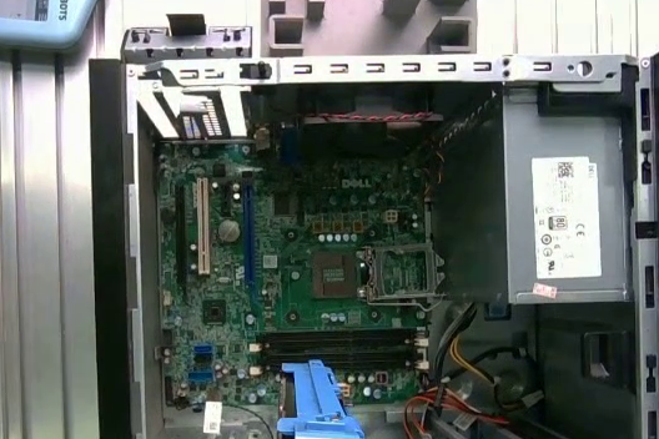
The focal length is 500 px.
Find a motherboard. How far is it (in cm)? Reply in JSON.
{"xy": [293, 263], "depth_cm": 45.3}
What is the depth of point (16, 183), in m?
0.465
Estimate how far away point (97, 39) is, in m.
0.463
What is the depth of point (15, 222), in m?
0.466
